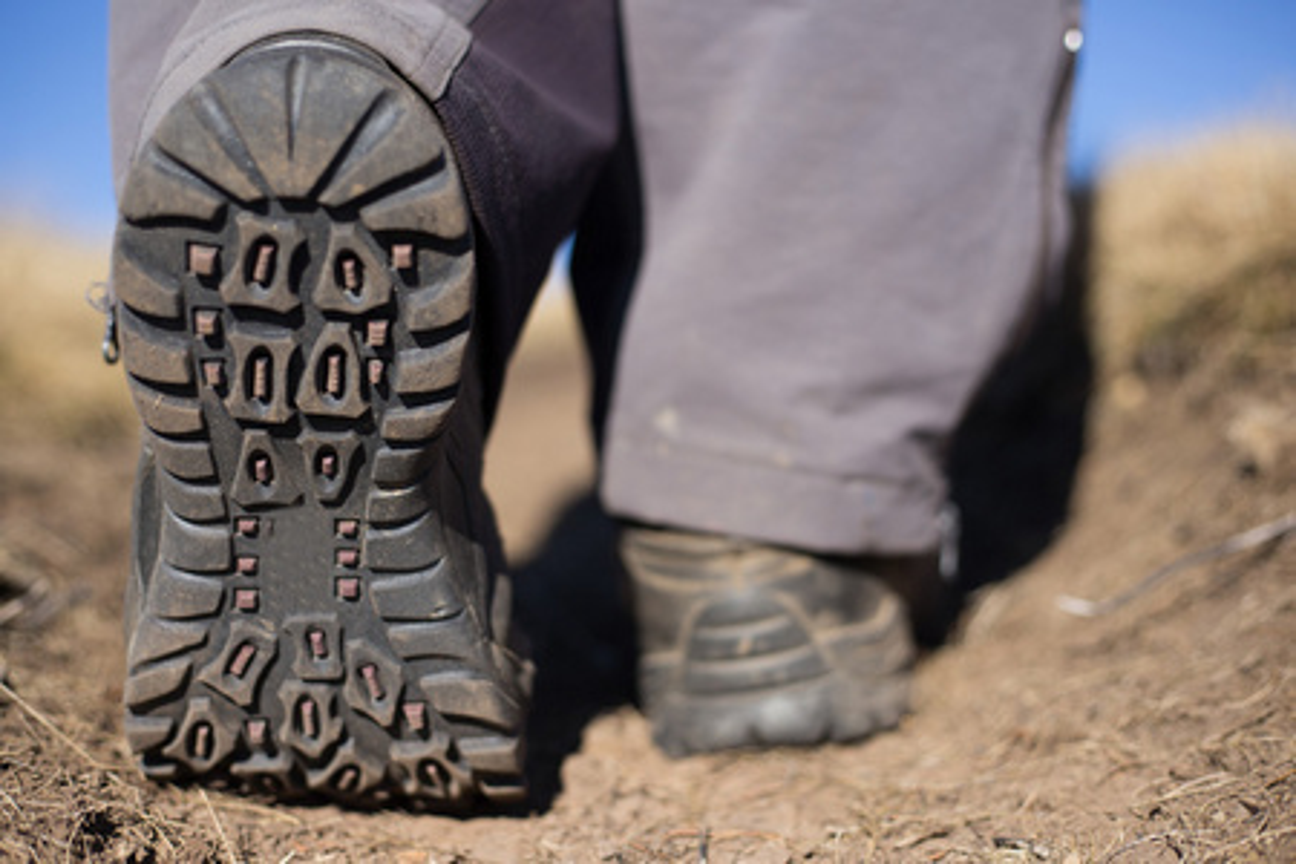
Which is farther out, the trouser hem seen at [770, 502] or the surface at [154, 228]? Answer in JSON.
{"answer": "trouser hem seen at [770, 502]"}
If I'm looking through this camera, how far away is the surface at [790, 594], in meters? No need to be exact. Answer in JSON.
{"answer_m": 0.92}
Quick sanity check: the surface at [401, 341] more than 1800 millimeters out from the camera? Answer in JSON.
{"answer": false}
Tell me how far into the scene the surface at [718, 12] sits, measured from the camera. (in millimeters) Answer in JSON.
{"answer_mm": 888}
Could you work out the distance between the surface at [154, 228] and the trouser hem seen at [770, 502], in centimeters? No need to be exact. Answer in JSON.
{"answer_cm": 37}
